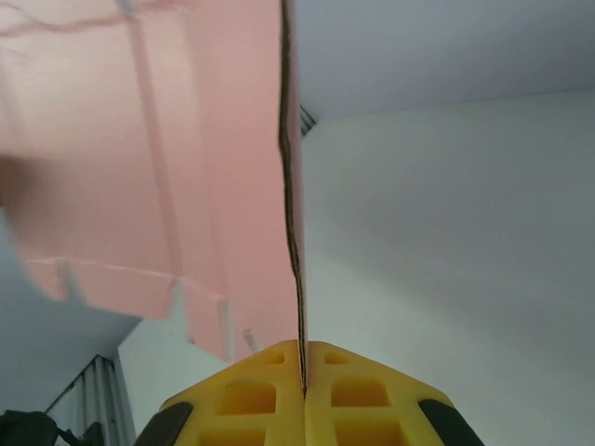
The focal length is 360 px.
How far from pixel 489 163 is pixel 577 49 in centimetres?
15.1

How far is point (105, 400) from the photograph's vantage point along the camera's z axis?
2.033 ft

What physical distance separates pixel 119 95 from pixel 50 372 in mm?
799

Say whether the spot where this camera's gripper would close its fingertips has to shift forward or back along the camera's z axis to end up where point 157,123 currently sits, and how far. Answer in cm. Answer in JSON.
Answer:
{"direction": "forward", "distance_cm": 6.4}

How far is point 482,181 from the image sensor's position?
43.3 centimetres

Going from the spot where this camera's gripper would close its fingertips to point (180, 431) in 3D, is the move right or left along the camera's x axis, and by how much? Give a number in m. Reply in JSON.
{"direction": "left", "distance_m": 0.020}

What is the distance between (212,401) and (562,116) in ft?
1.671

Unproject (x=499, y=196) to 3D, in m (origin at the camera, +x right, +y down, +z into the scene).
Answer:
(0.223, -0.029, 0.403)

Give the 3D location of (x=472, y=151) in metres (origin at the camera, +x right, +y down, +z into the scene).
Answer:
(0.229, -0.093, 0.478)

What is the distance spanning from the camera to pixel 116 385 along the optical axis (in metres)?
0.635

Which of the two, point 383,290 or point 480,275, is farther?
point 383,290

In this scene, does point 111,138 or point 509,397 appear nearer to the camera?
point 111,138

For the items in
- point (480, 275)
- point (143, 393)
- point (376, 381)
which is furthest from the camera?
point (143, 393)

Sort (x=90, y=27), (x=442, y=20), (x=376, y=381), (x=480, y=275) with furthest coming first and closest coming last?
(x=442, y=20) → (x=480, y=275) → (x=90, y=27) → (x=376, y=381)

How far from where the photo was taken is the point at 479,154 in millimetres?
468

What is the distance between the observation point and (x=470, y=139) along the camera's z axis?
497mm

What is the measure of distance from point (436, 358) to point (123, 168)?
29.8 cm

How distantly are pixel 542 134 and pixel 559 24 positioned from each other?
119mm

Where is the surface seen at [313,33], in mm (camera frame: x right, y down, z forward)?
(26, -350, 670)

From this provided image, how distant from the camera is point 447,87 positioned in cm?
56.7

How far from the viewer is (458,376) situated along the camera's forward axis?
0.993ft

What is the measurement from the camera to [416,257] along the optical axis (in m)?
0.418

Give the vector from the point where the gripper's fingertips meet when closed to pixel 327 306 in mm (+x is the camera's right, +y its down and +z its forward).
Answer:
(34, 69, 359)

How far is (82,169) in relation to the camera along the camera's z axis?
17.1 centimetres

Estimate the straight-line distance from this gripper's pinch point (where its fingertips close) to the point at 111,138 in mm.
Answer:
133

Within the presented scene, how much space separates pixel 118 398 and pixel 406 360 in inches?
20.03

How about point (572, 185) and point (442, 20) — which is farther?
point (442, 20)
